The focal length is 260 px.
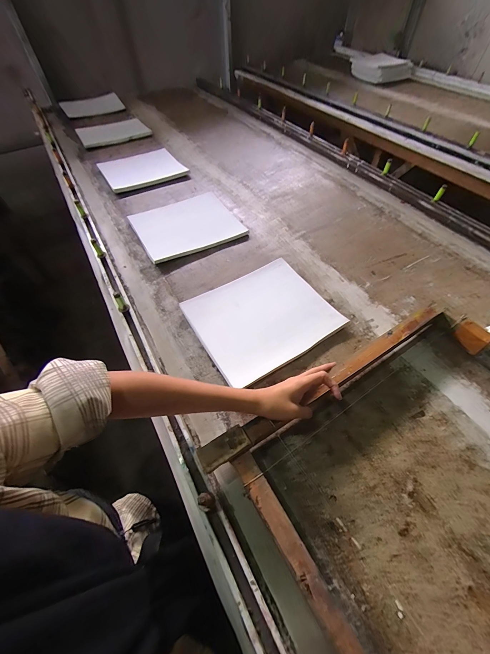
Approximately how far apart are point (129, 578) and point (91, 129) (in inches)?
60.94

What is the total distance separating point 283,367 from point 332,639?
32.9 centimetres

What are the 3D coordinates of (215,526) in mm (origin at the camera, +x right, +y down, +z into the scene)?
(-39, 261, 345)

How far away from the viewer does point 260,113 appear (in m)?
1.25

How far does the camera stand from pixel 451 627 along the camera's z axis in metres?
0.30

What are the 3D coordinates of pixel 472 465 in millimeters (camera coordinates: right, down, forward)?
(346, 210, 400)

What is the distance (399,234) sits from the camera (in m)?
0.74

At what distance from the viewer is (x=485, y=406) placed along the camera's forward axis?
451mm

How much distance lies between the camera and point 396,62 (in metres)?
1.55

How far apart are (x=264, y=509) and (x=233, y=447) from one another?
0.265 ft

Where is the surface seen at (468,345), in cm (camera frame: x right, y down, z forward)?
(41.5, 3.4, 48.9)

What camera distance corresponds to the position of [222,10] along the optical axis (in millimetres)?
1668

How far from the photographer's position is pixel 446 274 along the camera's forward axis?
63.9 cm

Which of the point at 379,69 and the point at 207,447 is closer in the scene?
the point at 207,447

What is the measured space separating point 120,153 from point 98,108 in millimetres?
636

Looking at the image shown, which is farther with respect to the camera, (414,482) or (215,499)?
(414,482)

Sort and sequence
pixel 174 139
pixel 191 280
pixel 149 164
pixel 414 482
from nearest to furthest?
pixel 414 482
pixel 191 280
pixel 149 164
pixel 174 139

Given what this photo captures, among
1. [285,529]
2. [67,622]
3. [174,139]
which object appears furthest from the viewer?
[174,139]

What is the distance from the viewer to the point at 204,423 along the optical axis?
44.0cm

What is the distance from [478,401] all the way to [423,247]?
16.60 inches

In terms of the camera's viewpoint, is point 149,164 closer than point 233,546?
No

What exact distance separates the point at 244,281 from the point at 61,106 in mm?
1698

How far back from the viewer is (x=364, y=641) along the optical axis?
0.975 feet
